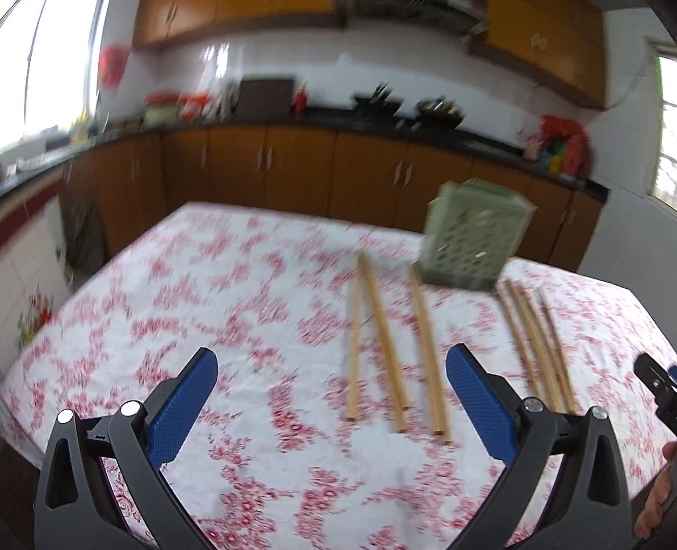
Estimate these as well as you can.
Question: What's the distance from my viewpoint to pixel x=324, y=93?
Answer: Maybe 1639 mm.

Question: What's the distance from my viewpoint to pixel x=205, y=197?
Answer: Maybe 1555 mm.

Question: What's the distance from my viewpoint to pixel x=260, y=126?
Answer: Maybe 1295 mm.

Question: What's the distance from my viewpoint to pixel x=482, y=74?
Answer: Maybe 1396 mm.

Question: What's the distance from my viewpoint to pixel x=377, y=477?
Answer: Maybe 155 mm.

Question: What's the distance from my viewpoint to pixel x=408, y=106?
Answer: Maybe 1629 mm.

